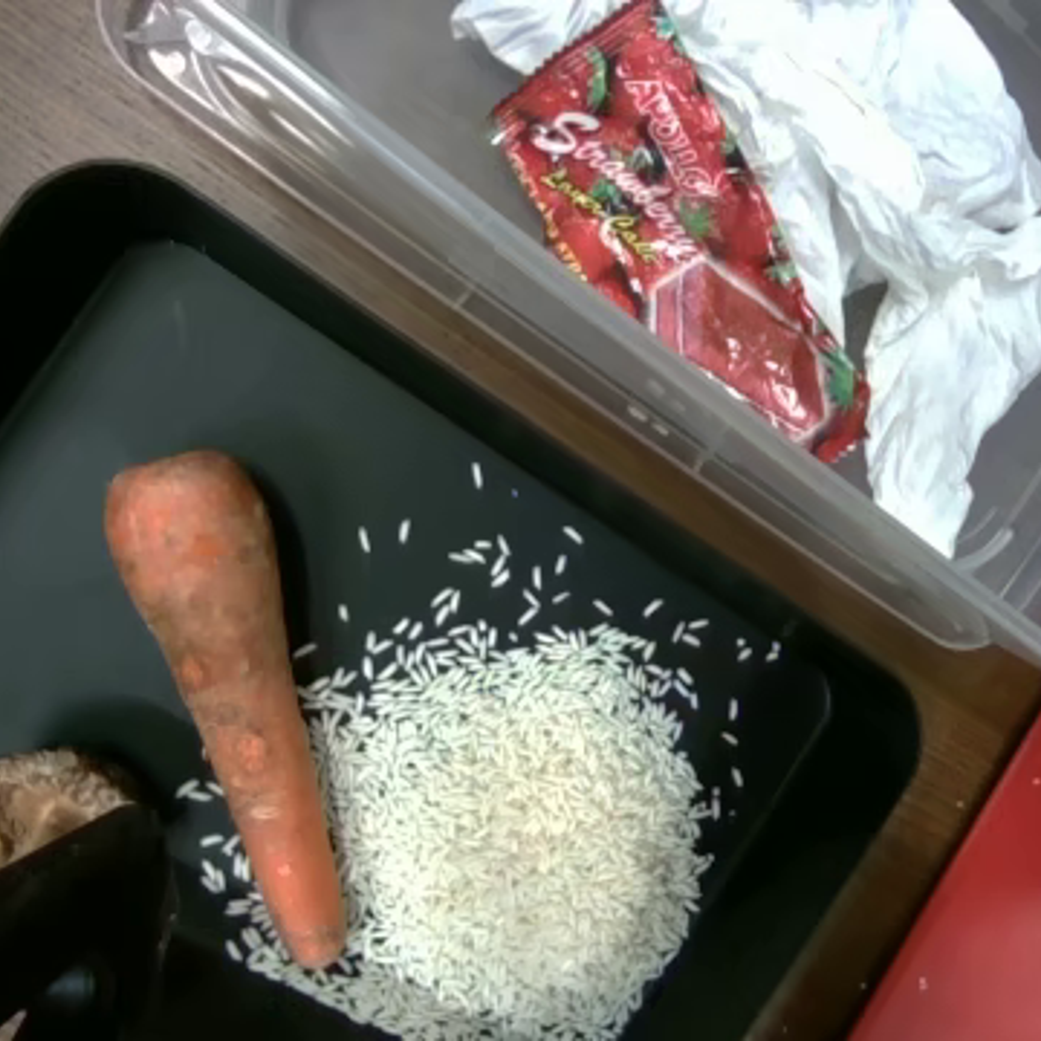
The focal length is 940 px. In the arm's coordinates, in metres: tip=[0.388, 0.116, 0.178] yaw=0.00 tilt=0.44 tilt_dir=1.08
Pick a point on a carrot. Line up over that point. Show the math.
Carrot: at (226, 692)
Spot straight below the gripper: (494, 592)
Gap right in the image ≈ -0.069 m
Gap up in the image ≈ -0.020 m
Image right, in the arm's axes = (cos(yaw), sin(yaw)) = (cos(0.00), sin(0.00)) = (1.000, 0.000)
Image up, in the arm's axes = (-sin(yaw), cos(yaw)) = (0.000, 1.000)
Move = gap right × image right + gap up × image up = -0.069 × (1.000, 0.000) + (-0.020) × (0.000, 1.000) = (-0.069, -0.020) m
Goal = tip + move = (0.388, 0.116) + (-0.069, -0.020) = (0.319, 0.096) m
Distance to move = √((-0.069)² + (-0.020)²) = 0.072 m
Already lined up (within 0.02 m)? 0.072 ≥ 0.02, so no
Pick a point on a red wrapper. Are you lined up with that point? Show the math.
Red wrapper: at (675, 218)
Spot straight below the gripper: (494, 592)
Gap right in the image ≈ 0.048 m
Gap up in the image ≈ 0.106 m
Image right, in the arm's axes = (cos(yaw), sin(yaw)) = (cos(0.00), sin(0.00)) = (1.000, 0.000)
Image up, in the arm's axes = (-sin(yaw), cos(yaw)) = (0.000, 1.000)
Move = gap right × image right + gap up × image up = 0.048 × (1.000, 0.000) + 0.106 × (0.000, 1.000) = (0.048, 0.106) m
Goal = tip + move = (0.388, 0.116) + (0.048, 0.106) = (0.436, 0.222) m
Distance to move = √(0.048² + 0.106²) = 0.116 m
Lined up (within 0.02 m)? 0.116 ≥ 0.02, so no
